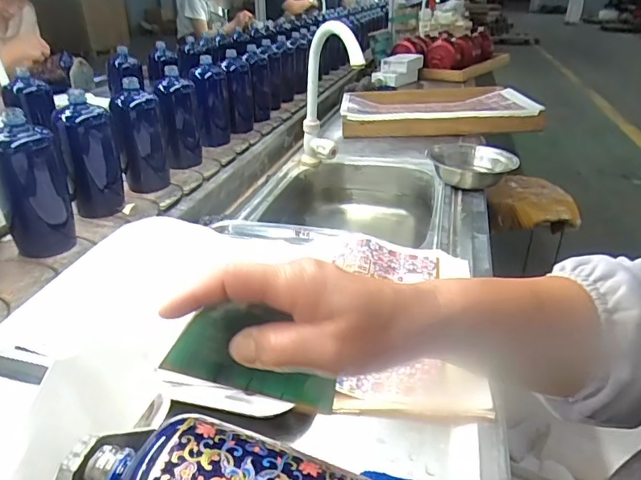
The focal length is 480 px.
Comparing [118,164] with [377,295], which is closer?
[377,295]

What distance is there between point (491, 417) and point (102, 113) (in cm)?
70.3

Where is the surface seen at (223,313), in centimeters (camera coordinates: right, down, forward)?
(-5.1, 3.9, 24.9)

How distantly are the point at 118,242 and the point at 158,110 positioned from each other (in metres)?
0.307

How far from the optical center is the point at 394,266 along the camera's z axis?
63.1cm

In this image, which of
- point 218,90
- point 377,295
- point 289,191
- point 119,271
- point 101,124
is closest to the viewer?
point 377,295

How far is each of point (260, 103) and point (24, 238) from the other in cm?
81.1

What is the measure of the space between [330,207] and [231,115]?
0.381 metres

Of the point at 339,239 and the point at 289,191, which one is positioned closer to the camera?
the point at 339,239

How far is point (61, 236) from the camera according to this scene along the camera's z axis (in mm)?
687

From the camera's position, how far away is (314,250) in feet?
2.303

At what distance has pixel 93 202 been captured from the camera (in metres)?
0.779

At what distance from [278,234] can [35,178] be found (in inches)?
13.34

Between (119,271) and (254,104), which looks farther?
(254,104)

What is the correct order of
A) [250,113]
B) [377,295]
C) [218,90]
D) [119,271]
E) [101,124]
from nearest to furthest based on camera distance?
[377,295], [119,271], [101,124], [218,90], [250,113]

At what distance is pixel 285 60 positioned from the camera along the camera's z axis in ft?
4.584

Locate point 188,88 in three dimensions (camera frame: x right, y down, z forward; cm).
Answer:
(-27.0, -30.9, 97.3)

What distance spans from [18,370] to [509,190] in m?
1.540

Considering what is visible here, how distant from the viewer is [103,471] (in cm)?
25.1

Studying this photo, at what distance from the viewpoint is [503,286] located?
0.288m

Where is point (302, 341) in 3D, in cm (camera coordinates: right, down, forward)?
(-0.9, 4.9, 23.1)

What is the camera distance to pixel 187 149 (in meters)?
1.017

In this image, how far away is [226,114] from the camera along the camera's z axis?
1.168 meters
